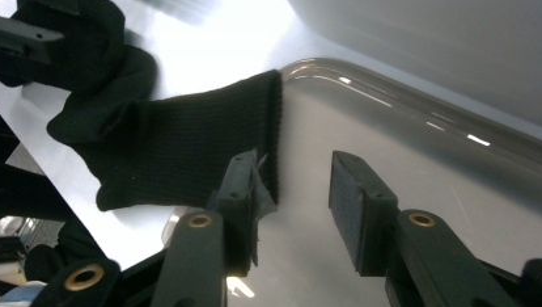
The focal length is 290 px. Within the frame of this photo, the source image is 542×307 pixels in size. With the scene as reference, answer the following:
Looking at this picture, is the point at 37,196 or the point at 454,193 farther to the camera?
the point at 37,196

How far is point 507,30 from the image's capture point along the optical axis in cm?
7.2

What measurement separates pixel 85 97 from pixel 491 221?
0.845ft

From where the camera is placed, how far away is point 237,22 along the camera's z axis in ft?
0.607

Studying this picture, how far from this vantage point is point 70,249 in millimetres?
315

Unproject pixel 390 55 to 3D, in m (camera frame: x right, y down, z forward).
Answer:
(0.053, -0.043, 0.125)

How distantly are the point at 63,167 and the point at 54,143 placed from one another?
0.028 meters

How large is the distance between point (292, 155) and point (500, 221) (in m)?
0.090

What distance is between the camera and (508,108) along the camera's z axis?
10.8cm

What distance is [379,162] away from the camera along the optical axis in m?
0.131

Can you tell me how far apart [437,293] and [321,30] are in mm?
133

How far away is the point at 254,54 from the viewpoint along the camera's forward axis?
0.175m

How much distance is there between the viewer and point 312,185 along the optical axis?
14.1 cm

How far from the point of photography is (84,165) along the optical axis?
219 mm

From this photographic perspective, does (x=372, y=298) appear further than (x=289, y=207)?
No

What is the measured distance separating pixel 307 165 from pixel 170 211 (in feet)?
0.298

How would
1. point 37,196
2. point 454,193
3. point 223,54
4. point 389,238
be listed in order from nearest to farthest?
point 389,238 < point 454,193 < point 223,54 < point 37,196

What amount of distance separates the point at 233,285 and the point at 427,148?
0.377 feet

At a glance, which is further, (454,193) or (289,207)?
(289,207)

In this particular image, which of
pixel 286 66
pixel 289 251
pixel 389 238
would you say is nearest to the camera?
pixel 389 238

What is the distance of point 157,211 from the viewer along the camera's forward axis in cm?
18.0

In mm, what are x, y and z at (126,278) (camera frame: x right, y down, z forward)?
(-28, 24, 53)

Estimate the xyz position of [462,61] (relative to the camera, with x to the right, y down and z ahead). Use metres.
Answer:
(0.065, -0.031, 0.096)
